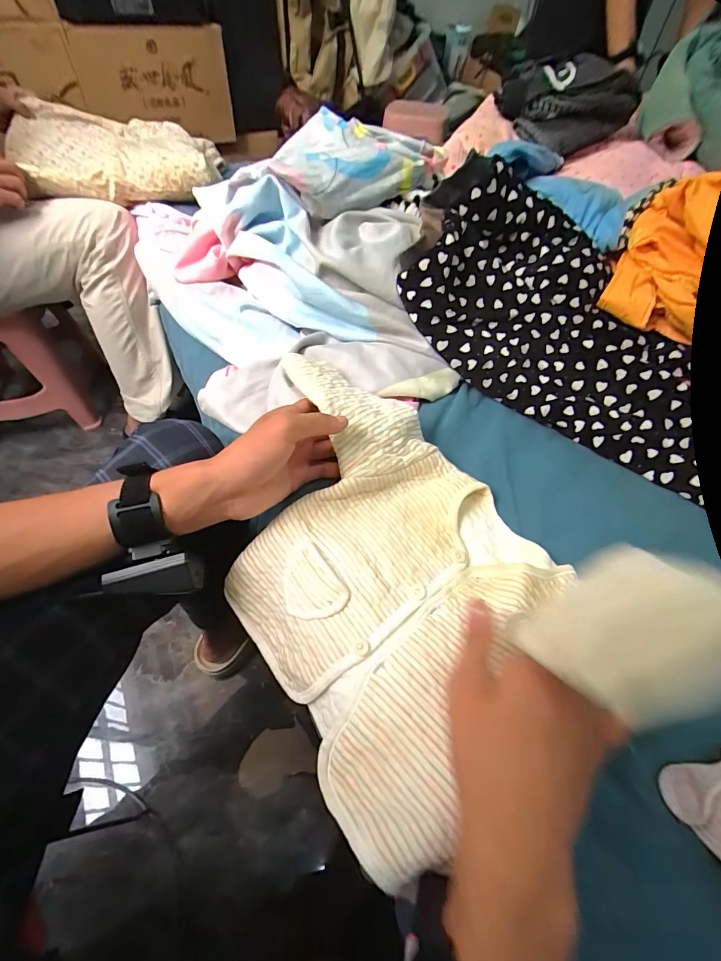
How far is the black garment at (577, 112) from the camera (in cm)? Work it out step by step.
Endpoints: (495, 98), (641, 98)
Real size ~ 29.1 cm
Size in the image = 641 - 495 = 146 px
Focal length ~ 400 px
Depth = focal length * real size / size in the image = 400 * 29.1 / 146 = 79.7 cm
